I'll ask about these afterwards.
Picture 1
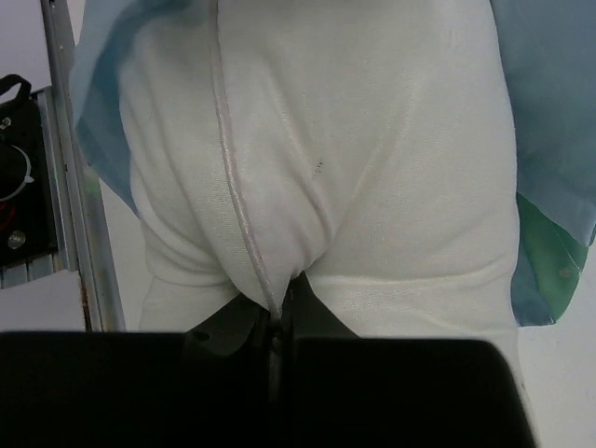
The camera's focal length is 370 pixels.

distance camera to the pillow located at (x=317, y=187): 116 mm.
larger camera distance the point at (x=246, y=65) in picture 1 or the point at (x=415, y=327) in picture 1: The point at (x=415, y=327) in picture 1.
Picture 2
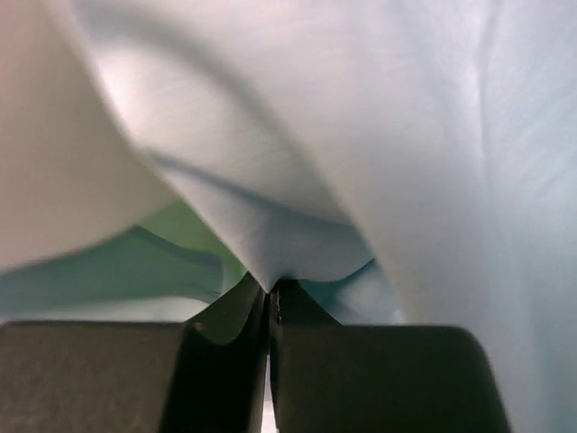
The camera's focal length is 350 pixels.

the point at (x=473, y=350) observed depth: 32 mm.
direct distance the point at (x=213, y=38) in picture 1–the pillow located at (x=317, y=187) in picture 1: 55 mm.
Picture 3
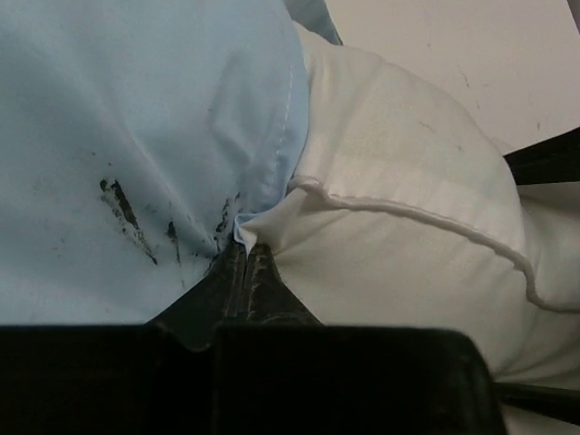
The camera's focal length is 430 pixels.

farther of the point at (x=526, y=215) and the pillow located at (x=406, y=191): The point at (x=526, y=215).
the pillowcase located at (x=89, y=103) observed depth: 140 mm.
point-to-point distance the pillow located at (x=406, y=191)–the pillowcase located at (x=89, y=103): 109 mm.
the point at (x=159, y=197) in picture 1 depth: 121 mm.
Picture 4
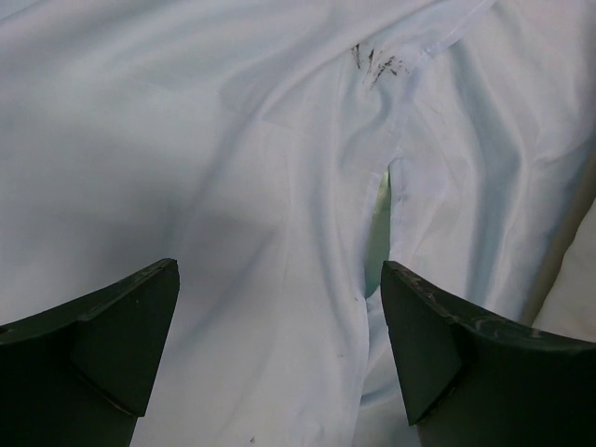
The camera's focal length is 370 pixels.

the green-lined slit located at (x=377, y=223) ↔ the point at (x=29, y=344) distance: 275 mm.
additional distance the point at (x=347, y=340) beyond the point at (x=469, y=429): 256 mm.
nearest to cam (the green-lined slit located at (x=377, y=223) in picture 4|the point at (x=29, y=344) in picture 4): The point at (x=29, y=344) in picture 4.
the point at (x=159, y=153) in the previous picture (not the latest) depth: 138 mm.
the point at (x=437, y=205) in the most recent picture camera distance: 325 mm.
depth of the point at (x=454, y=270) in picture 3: 145 mm.
